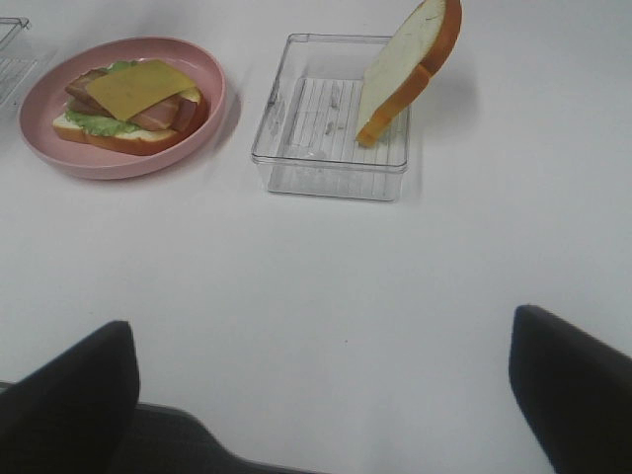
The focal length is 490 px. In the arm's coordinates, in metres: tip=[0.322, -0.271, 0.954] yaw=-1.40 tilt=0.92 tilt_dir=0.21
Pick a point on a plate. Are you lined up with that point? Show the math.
Plate: at (82, 160)
Going straight down, the gripper lands at: (328, 457)
Error right in the picture ≈ -0.231 m
Error up in the picture ≈ 0.266 m
Picture right, in the arm's axes = (cos(yaw), sin(yaw)) = (cos(-1.40), sin(-1.40)) = (0.170, -0.985)
Picture up, in the arm's axes = (-sin(yaw), cos(yaw)) = (0.985, 0.170)
Move = error right × picture right + error up × picture up = -0.231 × (0.170, -0.985) + 0.266 × (0.985, 0.170) = (0.223, 0.273) m
Goal = tip + move = (0.322, -0.271) + (0.223, 0.273) = (0.545, 0.002) m
Distance to move = √(0.223² + 0.273²) = 0.353 m
Lined up (within 0.02 m)? 0.353 ≥ 0.02, so no
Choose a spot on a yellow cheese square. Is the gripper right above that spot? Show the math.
Yellow cheese square: at (132, 89)
Going straight down, the gripper lands at: (328, 457)
Error right in the picture ≈ -0.186 m
Error up in the picture ≈ 0.334 m
Picture right, in the arm's axes = (cos(yaw), sin(yaw)) = (cos(-1.40), sin(-1.40)) = (0.170, -0.985)
Picture up, in the arm's axes = (-sin(yaw), cos(yaw)) = (0.985, 0.170)
Move = error right × picture right + error up × picture up = -0.186 × (0.170, -0.985) + 0.334 × (0.985, 0.170) = (0.297, 0.240) m
Goal = tip + move = (0.322, -0.271) + (0.297, 0.240) = (0.619, -0.031) m
Distance to move = √(0.297² + 0.240²) = 0.382 m
Lined up (within 0.02 m)? 0.382 ≥ 0.02, so no
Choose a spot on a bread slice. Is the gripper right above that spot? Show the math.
Bread slice: at (420, 46)
Going straight down, the gripper lands at: (328, 457)
Error right in the picture ≈ 0.086 m
Error up in the picture ≈ 0.303 m
Picture right, in the arm's axes = (cos(yaw), sin(yaw)) = (cos(-1.40), sin(-1.40)) = (0.170, -0.985)
Picture up, in the arm's axes = (-sin(yaw), cos(yaw)) = (0.985, 0.170)
Move = error right × picture right + error up × picture up = 0.086 × (0.170, -0.985) + 0.303 × (0.985, 0.170) = (0.313, -0.033) m
Goal = tip + move = (0.322, -0.271) + (0.313, -0.033) = (0.635, -0.304) m
Distance to move = √(0.313² + (-0.033)²) = 0.315 m
Lined up (within 0.02 m)? 0.315 ≥ 0.02, so no
